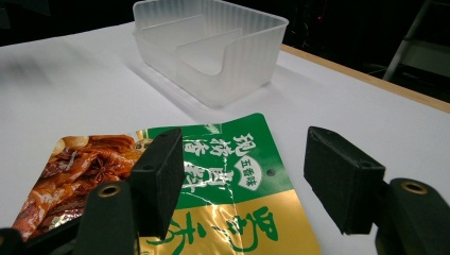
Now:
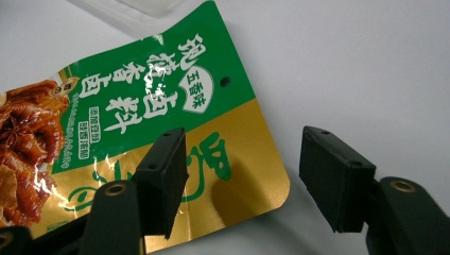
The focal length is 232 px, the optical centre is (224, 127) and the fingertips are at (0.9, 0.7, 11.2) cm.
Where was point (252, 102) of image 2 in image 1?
[291, 191]
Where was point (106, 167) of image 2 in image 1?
[180, 215]
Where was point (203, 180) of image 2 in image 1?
[256, 238]
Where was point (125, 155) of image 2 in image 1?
[195, 210]
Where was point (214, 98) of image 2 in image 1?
[263, 182]
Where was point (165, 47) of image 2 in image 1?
[223, 135]
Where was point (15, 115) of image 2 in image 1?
[101, 157]
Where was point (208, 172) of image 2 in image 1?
[260, 233]
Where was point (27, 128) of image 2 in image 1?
[112, 170]
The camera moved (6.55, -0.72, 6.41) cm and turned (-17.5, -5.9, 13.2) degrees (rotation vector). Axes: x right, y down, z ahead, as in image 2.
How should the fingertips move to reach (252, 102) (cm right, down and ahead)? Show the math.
In image 1: (291, 191)
Lens distortion: small
Corrected for the turn = (291, 191) rotated by (17.5, 5.9, -13.2) degrees = (321, 100)
Parallax in x = 321 - 252 = 69 px
Pixels from centre = 321 - 224 = 97 px
Depth = (focal length * move right - pixels from centre * move ahead) / parallax = (232 * 6.55 - 97 * 6.41) / 69 = (1519.6 - 621.77) / 69 = 897.83 / 69 = 13.0 cm
Right of the camera = (x - centre x) * depth / focal length = (252 - 224) * 13.0 / 232 = 1.6 cm
Down from the camera = (y - centre y) * depth / focal length = (102 - 127) * 13.0 / 232 = -1.4 cm
From the fingertips = (right, down, depth) - fingertips = (1.6, -1.4, 13.0) - (0.9, 0.7, 11.2) = (0.7, -2.1, 1.8) cm
Is that point where the fingertips would close? no
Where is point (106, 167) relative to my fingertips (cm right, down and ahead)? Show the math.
In image 1: (180, 215)
Lens distortion: small
Corrected for the turn = (180, 215) rotated by (17.5, 5.9, -13.2) degrees = (218, 145)
Parallax in x = 218 - 106 = 112 px
Pixels from centre = 218 - 224 = -6 px
Depth = (focal length * move right - pixels from centre * move ahead) / parallax = (232 * 6.55 - (-6) * 6.41) / 112 = (1519.6 - (-38.46)) / 112 = 1558.06 / 112 = 13.9 cm
Right of the camera = (x - centre x) * depth / focal length = (106 - 224) * 13.9 / 232 = -7.1 cm
Down from the camera = (y - centre y) * depth / focal length = (167 - 127) * 13.9 / 232 = 2.4 cm
From the fingertips = (right, down, depth) - fingertips = (-7.1, 2.4, 13.9) - (0.9, 0.7, 11.2) = (-8.0, 1.7, 2.7) cm
Is that point where the fingertips would close? no
